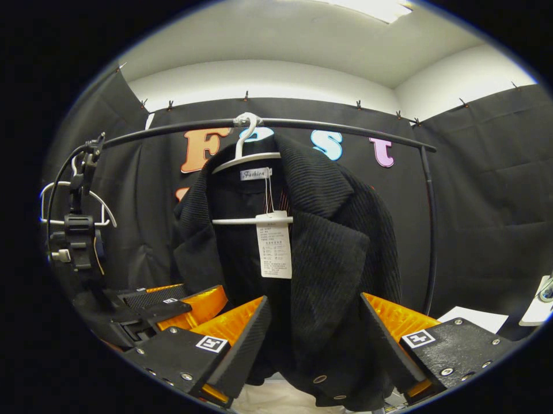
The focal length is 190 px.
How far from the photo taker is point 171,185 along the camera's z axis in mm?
1062

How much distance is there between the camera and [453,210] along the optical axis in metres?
0.921

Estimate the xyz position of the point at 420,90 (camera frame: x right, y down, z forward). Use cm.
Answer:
(196.1, -202.3, 153.6)

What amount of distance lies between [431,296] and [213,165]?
0.637 metres

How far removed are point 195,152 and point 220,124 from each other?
91.3cm

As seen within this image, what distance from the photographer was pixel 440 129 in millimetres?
1059

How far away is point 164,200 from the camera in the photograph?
41.86 inches

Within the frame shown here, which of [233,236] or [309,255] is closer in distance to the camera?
[309,255]

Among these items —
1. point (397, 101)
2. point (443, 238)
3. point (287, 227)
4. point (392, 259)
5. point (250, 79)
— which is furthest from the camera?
point (397, 101)

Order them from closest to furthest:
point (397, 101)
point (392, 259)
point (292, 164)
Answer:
point (392, 259) < point (292, 164) < point (397, 101)

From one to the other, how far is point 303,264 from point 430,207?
415 millimetres

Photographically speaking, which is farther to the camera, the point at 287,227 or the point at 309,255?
the point at 287,227

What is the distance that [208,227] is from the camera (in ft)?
0.959

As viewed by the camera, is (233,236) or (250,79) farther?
(250,79)

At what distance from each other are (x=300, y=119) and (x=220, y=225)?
4.216 feet

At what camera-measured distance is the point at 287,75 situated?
1847 mm

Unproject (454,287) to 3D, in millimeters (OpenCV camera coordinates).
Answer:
(1264, 683, 736)

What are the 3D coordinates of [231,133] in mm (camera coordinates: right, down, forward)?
(-324, -566, 1149)

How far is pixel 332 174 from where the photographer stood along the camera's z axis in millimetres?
194

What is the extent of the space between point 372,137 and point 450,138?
148.0 cm

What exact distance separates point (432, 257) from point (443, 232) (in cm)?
109.8

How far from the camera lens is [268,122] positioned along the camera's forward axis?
0.333 meters

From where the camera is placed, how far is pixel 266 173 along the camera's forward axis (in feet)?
0.931
